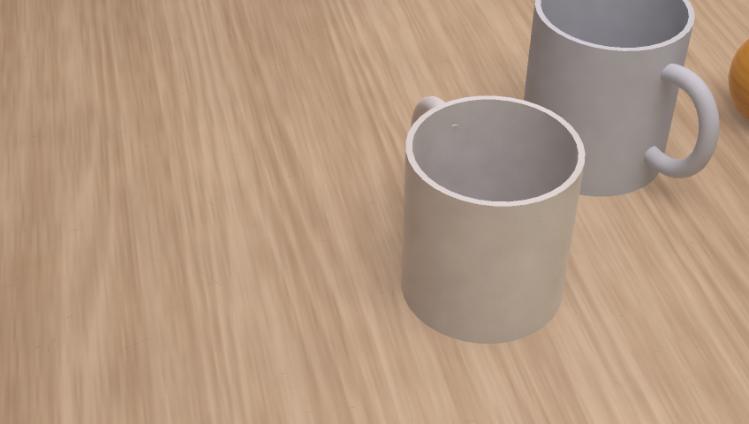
distance point (519, 155) to the mug at (487, 244): 7.7 cm
camera proximity point (543, 103) vs the mug at (487, 244): The mug at (487, 244)
range point (472, 115) to point (681, 27): 13.7 cm
depth reading for point (507, 358): 53.4 cm
point (472, 115) depth estimate: 54.8 cm
